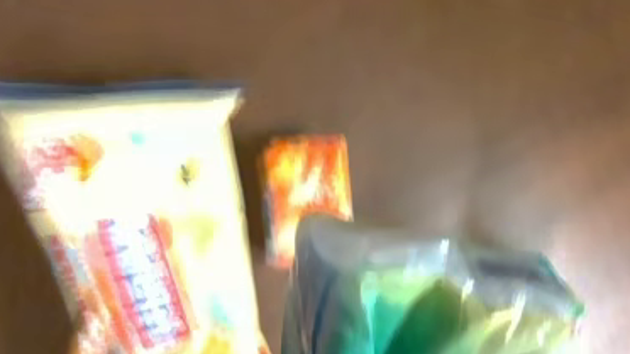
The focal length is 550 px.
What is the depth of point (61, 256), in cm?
28.0
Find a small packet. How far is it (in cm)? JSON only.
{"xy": [305, 160], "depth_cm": 35.7}
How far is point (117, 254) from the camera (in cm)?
30.2
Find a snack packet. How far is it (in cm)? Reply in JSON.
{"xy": [114, 153], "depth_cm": 30.5}
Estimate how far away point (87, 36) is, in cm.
32.8
